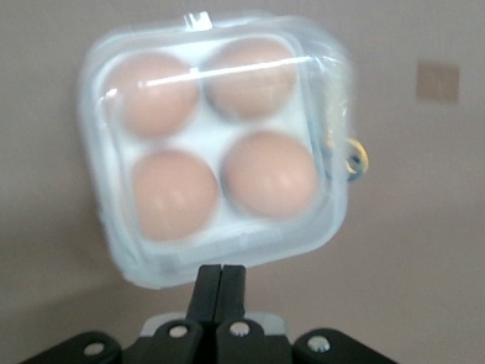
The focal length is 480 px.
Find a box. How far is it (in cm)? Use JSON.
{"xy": [111, 232], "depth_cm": 21.3}
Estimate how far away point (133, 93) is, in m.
0.208
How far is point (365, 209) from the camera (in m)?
0.271
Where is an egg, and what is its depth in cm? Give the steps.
Location: (269, 174)
Edges: (223, 175), (316, 175)
Size in the image = 316 − 223 = 93 px
Actual size ≈ 4.2 cm
Distance from the camera = focal length × actual size / size in the image = 480 × 4.2 / 93 = 21.7 cm
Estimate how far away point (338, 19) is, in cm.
27.0
